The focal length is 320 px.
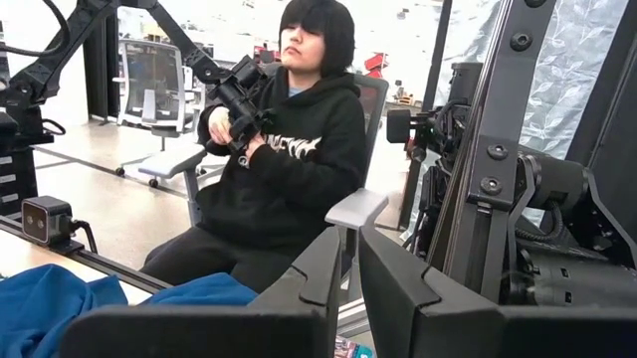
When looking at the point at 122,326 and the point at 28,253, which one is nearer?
the point at 122,326

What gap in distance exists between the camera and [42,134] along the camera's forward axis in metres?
0.722

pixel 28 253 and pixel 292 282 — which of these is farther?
pixel 28 253

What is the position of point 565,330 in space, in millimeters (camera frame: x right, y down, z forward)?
(27, 16, 35)

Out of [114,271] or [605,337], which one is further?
[114,271]

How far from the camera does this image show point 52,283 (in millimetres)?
253

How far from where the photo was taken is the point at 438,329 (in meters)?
0.052

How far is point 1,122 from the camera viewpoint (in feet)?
1.149

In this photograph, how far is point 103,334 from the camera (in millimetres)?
35

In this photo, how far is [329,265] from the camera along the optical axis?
0.075 metres

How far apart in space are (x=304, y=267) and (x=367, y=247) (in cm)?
2.3

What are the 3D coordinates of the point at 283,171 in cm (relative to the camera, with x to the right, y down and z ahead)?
(-7.3, -2.1, 61.7)

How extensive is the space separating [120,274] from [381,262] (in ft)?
1.184

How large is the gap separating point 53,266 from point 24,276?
2.7 centimetres

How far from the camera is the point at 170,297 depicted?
27.9cm

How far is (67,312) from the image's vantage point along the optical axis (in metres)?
0.239

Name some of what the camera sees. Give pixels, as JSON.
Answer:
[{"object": "seated person", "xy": [289, 149]}]

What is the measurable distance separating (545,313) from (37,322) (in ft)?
1.033
